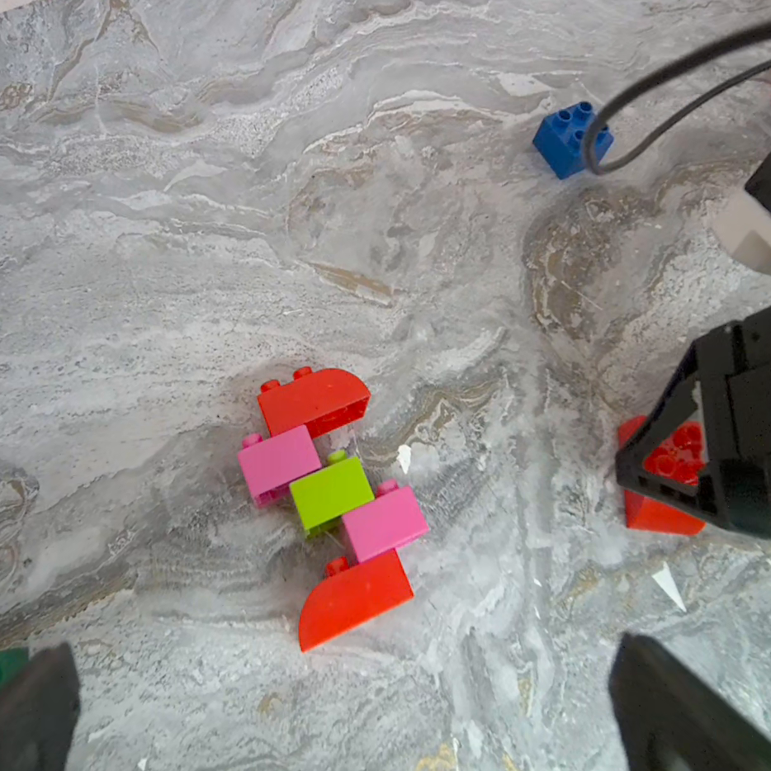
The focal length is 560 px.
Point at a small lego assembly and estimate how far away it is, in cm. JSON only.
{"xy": [362, 591], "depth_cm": 21.7}
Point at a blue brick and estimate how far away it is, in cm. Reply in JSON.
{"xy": [560, 130], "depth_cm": 33.2}
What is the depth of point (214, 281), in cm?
30.1
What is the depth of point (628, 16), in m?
0.41
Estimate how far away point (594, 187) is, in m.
0.34
